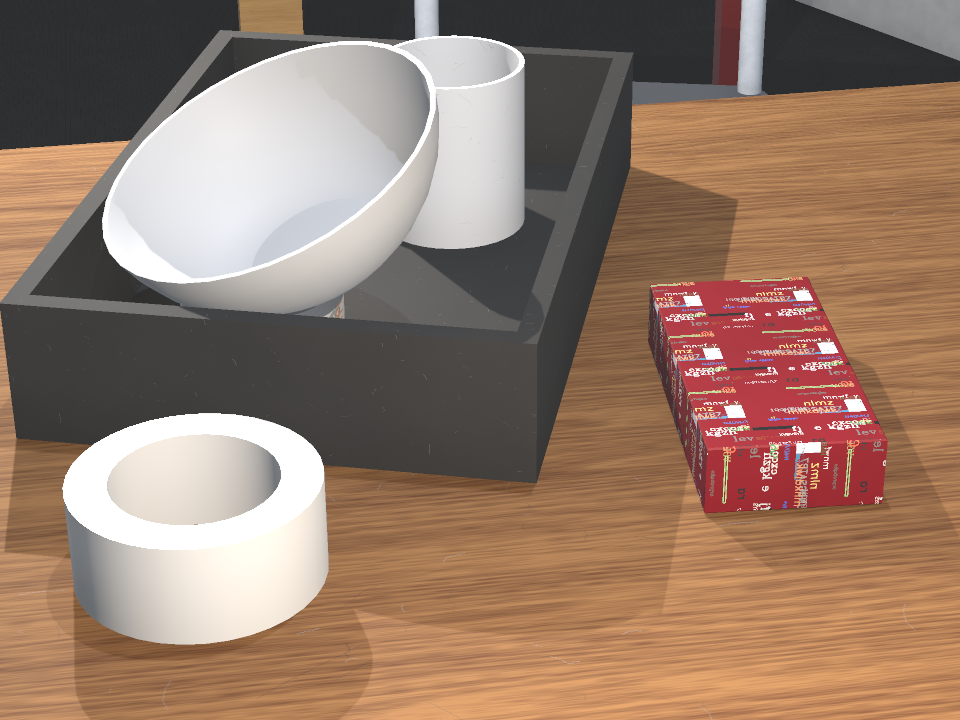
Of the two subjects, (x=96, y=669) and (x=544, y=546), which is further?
(x=544, y=546)

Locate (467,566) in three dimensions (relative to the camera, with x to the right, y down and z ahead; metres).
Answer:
(-0.006, 0.092, 0.992)

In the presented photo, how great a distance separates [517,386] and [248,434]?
0.417 ft

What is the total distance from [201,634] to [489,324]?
31.0cm

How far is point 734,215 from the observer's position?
4.319 ft

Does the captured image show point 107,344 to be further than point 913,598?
Yes

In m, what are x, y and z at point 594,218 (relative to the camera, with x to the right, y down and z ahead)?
(0.062, -0.077, 1.208)

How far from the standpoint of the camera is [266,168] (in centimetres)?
119.0

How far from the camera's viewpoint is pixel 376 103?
1165mm

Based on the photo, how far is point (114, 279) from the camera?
1.189 metres

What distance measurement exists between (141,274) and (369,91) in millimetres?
171

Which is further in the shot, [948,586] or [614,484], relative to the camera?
[614,484]

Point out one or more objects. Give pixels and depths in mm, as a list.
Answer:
- box (764,396): 1053 mm

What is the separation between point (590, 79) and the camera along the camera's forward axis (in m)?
1.347

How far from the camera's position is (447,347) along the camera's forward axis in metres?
1.027

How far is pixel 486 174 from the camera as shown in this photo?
1.256 metres

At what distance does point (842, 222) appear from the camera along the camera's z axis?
130.6 centimetres
